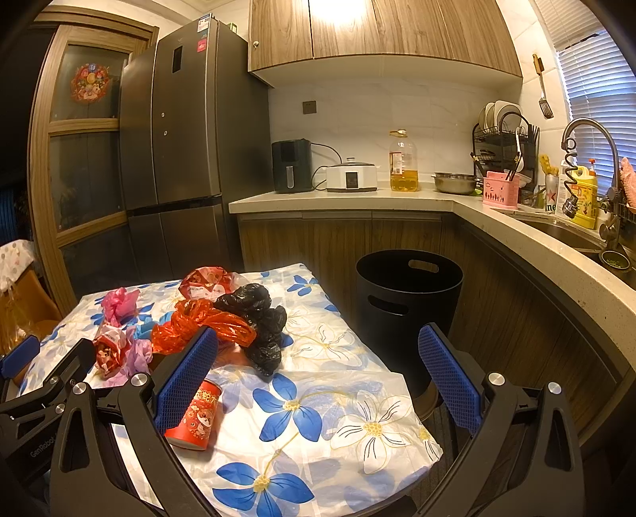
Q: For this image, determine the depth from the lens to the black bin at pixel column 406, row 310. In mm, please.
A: 393 millimetres
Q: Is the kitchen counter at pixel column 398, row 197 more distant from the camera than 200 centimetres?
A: No
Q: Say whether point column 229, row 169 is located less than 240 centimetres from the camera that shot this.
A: Yes
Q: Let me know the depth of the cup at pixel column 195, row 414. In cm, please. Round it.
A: 21 centimetres
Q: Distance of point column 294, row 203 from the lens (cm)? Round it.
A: 101 centimetres
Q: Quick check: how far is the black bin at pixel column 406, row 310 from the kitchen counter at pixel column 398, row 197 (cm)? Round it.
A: 65 centimetres
